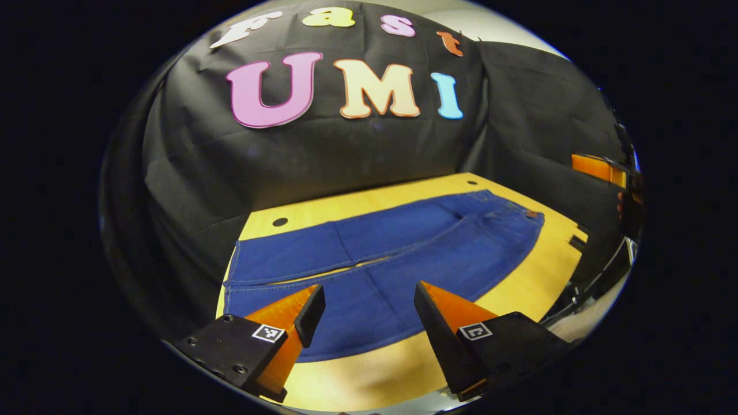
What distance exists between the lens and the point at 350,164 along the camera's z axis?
2.068 feet

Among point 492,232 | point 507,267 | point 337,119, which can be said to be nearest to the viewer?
point 507,267

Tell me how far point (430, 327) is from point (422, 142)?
0.748 meters

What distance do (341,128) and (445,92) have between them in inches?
21.25

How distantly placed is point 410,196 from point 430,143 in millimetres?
290

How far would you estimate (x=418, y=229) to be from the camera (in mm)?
448

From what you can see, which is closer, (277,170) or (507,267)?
(507,267)

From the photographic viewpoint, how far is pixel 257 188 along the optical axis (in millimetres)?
553

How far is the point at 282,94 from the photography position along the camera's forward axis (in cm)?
42.1

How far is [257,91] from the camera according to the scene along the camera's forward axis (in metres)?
0.381

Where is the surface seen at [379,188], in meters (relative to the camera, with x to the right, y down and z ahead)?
(0.042, -0.102, 0.744)

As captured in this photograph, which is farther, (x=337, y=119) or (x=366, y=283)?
(x=337, y=119)

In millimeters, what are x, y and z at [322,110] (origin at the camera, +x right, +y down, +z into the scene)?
(-149, -366, 502)

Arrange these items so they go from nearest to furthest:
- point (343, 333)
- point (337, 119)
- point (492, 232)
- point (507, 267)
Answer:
point (343, 333) → point (507, 267) → point (492, 232) → point (337, 119)

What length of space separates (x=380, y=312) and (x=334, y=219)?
13.88 inches

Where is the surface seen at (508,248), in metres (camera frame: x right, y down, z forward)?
(0.321, 0.099, 0.325)

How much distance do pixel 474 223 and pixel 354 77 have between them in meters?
0.648

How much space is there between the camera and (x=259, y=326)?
62mm

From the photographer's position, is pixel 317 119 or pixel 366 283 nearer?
pixel 366 283

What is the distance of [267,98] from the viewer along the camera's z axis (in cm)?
40.9

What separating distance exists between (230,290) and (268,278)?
0.101 metres

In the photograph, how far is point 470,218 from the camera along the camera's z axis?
44.9 cm

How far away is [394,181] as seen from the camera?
29.13 inches
